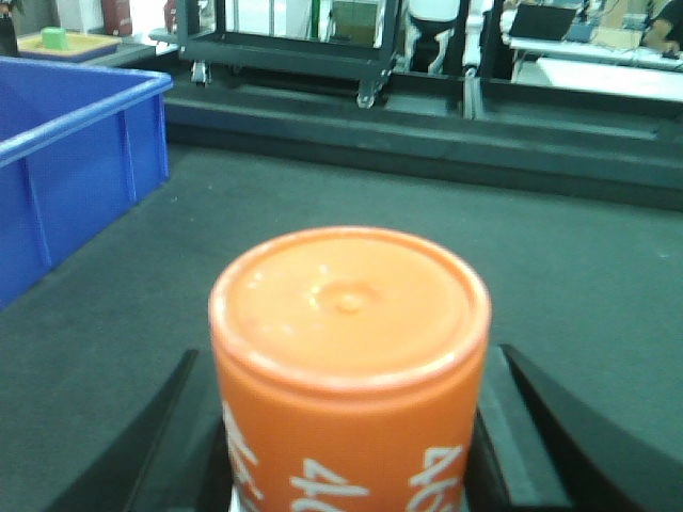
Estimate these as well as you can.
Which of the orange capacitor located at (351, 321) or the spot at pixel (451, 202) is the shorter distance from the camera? The closer one is the orange capacitor located at (351, 321).
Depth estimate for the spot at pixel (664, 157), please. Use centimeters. It's roughly 103.2 centimeters from the lens.
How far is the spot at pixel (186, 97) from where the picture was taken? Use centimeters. Somewhere near 101.8 centimeters.
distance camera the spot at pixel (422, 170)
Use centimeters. Roughly 97.5 centimeters.
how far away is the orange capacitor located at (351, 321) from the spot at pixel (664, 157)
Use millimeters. Best guess: 1146 millimeters.
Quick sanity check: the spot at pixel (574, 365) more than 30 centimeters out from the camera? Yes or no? Yes
